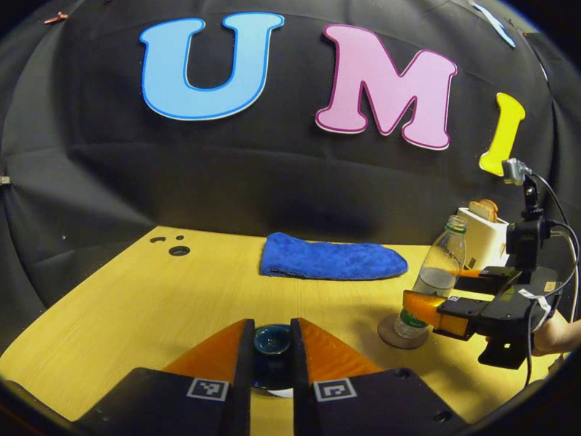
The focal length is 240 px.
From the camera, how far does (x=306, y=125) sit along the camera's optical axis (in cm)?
45.8

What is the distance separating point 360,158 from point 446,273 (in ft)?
1.139

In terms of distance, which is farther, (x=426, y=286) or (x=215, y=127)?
(x=215, y=127)

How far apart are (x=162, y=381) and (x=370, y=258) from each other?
0.512 m

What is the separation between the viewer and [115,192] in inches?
20.03

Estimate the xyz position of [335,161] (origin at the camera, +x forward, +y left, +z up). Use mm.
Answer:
(499, -101, 143)

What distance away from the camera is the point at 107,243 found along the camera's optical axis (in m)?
0.544

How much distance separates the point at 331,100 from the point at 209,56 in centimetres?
28.2

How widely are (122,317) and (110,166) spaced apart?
0.442 meters

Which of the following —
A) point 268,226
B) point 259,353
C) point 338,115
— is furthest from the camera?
point 268,226

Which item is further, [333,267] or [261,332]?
[333,267]

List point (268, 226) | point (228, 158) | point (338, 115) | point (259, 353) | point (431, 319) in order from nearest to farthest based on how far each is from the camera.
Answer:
point (259, 353)
point (431, 319)
point (338, 115)
point (228, 158)
point (268, 226)

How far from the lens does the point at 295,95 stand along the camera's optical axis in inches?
16.74

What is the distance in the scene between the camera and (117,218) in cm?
54.2

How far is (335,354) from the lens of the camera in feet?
0.314

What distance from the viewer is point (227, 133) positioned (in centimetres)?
45.8

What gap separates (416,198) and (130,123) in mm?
743

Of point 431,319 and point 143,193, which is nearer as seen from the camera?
point 431,319

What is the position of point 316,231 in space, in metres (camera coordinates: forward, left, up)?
(0.590, -0.066, -0.038)

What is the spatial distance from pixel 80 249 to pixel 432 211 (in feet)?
3.419

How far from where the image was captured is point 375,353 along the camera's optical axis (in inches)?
10.67

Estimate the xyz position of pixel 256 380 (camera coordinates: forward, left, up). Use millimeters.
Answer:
(98, 16, -101)

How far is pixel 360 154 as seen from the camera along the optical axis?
19.33 inches
